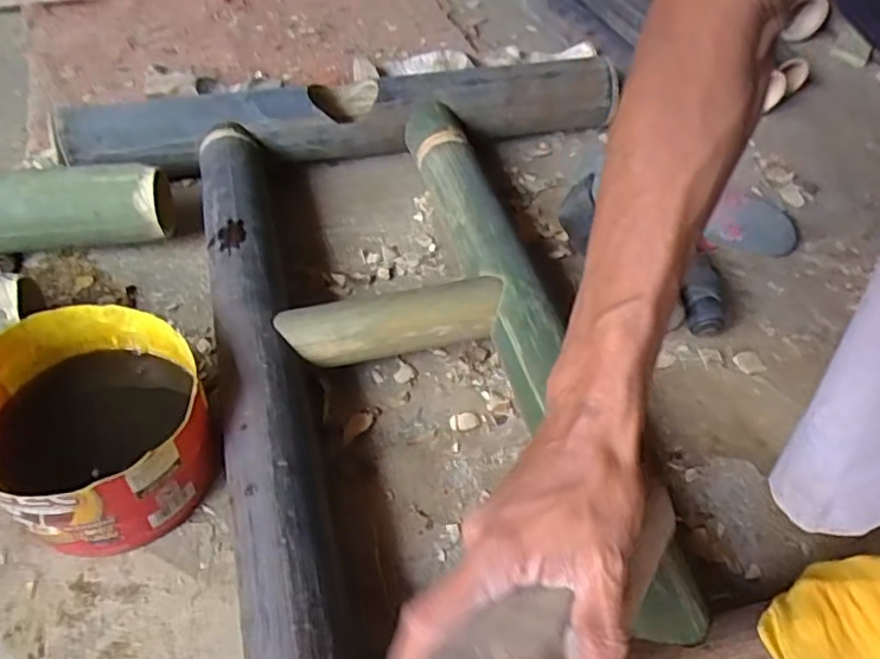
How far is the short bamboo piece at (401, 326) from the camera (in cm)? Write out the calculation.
Edges: (279, 335), (501, 296)
Physical size ~ 18.5 cm
Size in the image = sqrt((501 - 279)**2 + (335 - 296)**2) = 225 px
Focal length ~ 680 px
Depth = focal length * physical size / size in the image = 680 * 18.5 / 225 = 55.9 cm
